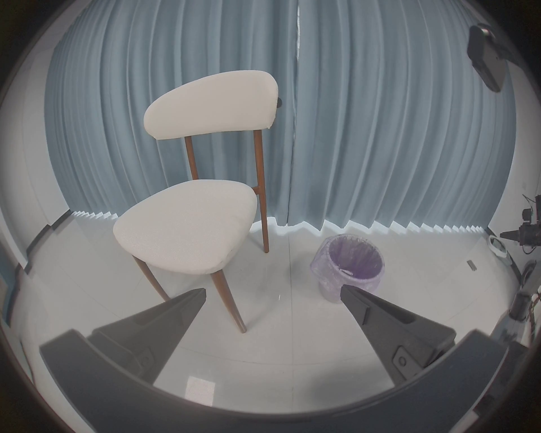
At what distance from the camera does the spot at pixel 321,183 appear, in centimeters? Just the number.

77.6

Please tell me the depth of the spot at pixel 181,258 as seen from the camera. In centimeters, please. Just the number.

22.6

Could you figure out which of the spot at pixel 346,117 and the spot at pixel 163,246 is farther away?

spot at pixel 346,117

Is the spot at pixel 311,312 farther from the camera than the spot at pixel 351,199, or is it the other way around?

spot at pixel 351,199

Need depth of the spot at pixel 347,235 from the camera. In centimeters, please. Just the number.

56.5

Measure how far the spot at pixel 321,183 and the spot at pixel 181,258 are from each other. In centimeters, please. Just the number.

75.1

